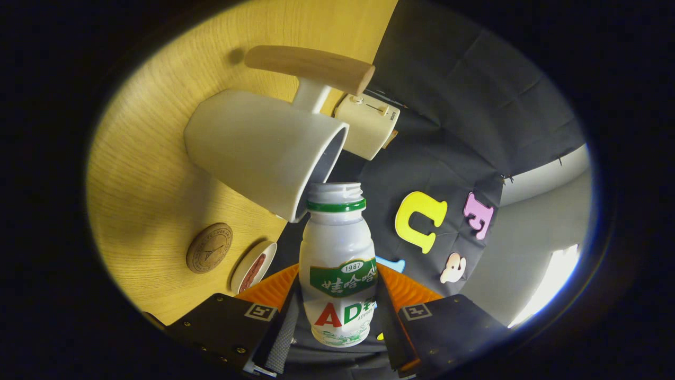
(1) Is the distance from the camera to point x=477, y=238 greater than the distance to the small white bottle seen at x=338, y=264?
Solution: yep
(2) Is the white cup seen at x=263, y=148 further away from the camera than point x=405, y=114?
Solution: nope
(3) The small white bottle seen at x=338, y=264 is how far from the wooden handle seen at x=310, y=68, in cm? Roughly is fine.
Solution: About 11cm.
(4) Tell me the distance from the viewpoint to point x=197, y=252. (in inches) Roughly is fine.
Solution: Close to 5in.
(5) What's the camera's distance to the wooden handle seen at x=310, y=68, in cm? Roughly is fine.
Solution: Maybe 5cm.
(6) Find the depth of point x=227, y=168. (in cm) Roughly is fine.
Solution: I'd say 7cm.
